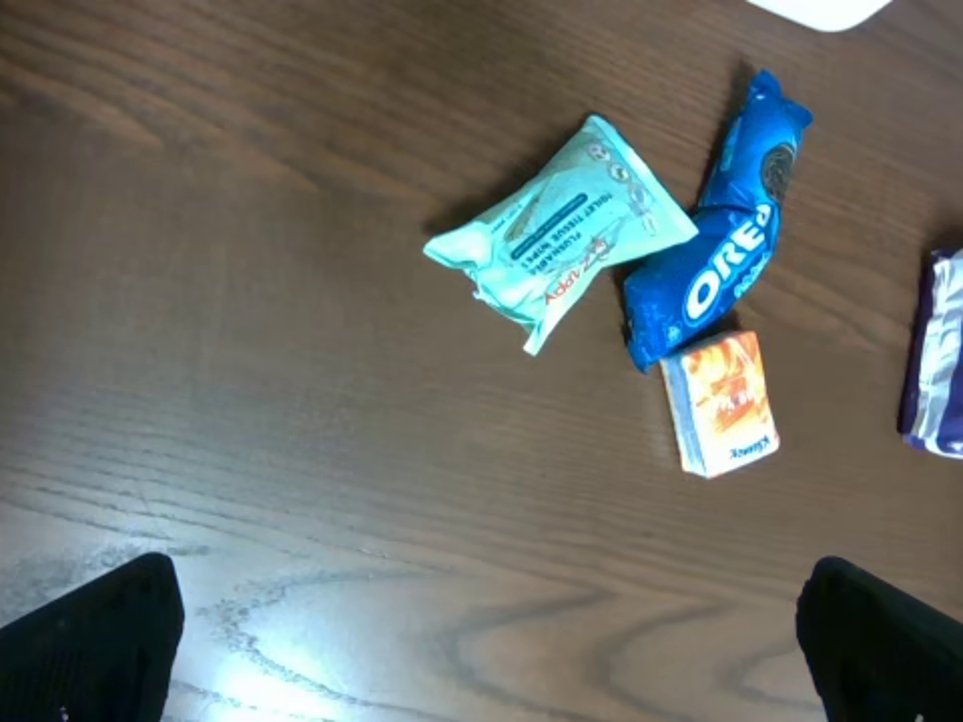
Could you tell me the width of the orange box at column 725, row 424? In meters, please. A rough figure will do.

0.05 m

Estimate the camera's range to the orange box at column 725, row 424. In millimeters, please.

363 mm

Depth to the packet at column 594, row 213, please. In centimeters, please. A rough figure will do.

32 cm

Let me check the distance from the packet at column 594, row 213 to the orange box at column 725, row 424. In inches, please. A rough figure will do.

6 in

